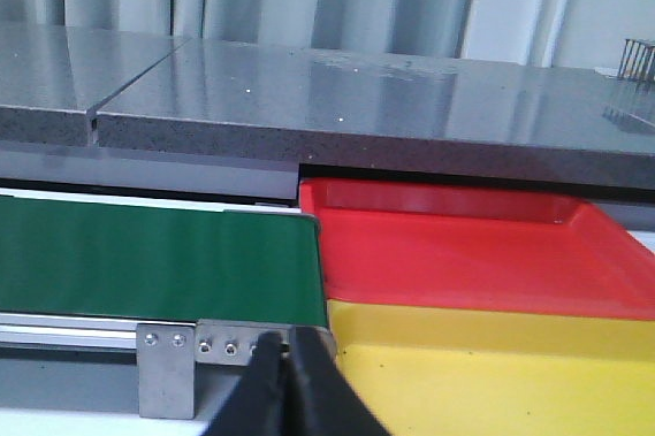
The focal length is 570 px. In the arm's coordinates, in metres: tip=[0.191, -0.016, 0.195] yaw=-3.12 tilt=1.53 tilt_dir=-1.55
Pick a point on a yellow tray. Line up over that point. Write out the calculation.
Yellow tray: pixel (494, 394)
Where the gripper would land: below the image
Error right in the image ≈ 0.141 m
Error up in the image ≈ 0.213 m
Image right, in the arm's axes = (cos(yaw), sin(yaw)) = (cos(-3.12), sin(-3.12)) = (-1.000, -0.022)
Image up, in the arm's axes = (-sin(yaw), cos(yaw)) = (0.022, -1.000)
Move = error right × image right + error up × image up = 0.141 × (-1.000, -0.022) + 0.213 × (0.022, -1.000) = (-0.136, -0.216) m
New position = tip + move = (0.191, -0.016) + (-0.136, -0.216) = (0.055, -0.232) m
Distance to move = √((-0.136)² + (-0.216)²) = 0.255 m
Lined up before moving (within 0.02 m)? 0.255 ≥ 0.02, so no
